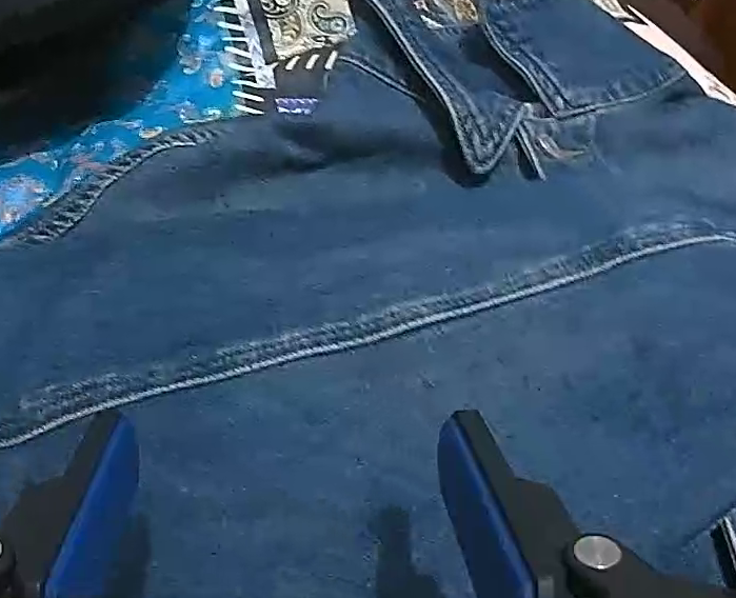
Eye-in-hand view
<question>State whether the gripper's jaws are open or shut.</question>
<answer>The gripper's jaws are open.</answer>
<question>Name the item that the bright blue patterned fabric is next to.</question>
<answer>A denim garment</answer>
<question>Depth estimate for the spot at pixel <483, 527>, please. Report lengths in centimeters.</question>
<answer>Looks like 9.2 centimeters.</answer>
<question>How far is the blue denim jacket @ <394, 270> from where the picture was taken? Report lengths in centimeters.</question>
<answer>That's 21.6 centimeters.</answer>
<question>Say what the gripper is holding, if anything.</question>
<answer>The gripper isn't holding anything between its jaws.</answer>
